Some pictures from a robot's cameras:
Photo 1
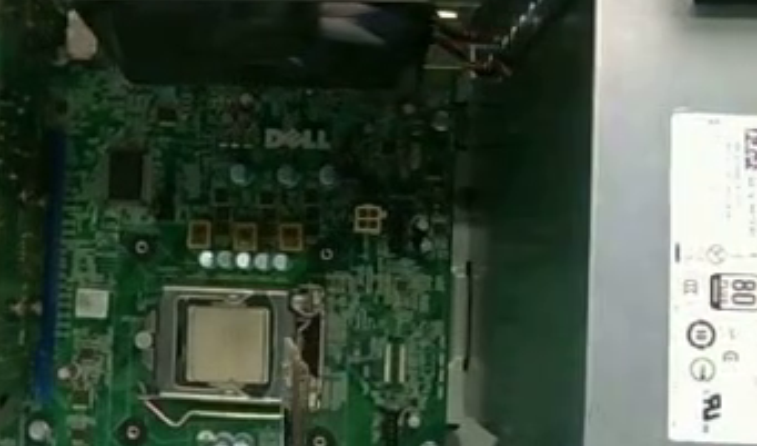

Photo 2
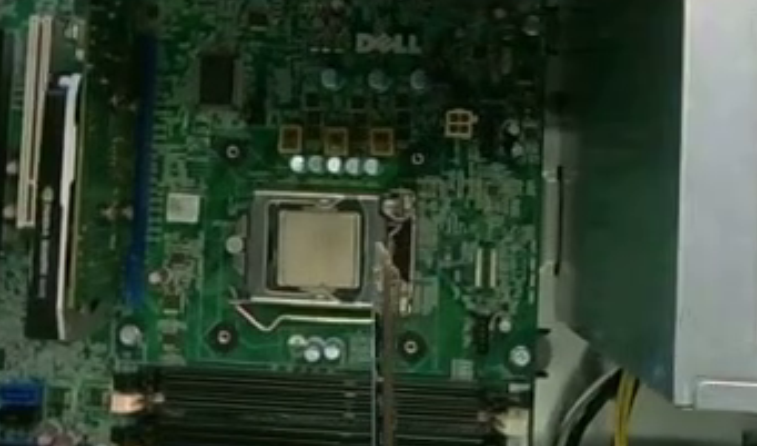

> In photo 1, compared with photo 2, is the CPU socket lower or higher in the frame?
lower
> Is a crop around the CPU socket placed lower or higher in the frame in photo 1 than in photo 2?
lower
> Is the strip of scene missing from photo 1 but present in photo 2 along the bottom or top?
bottom
